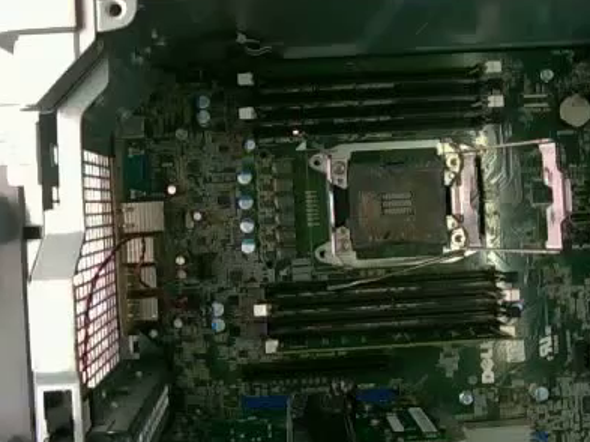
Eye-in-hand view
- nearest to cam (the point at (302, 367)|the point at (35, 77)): The point at (35, 77)
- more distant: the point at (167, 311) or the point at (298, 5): The point at (167, 311)
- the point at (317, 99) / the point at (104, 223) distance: 5.8 inches
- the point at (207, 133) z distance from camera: 14.1 inches
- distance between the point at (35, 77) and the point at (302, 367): 9.1 inches
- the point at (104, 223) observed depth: 11.8 inches
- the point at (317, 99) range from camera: 14.2 inches
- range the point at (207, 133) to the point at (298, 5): 5.3 inches
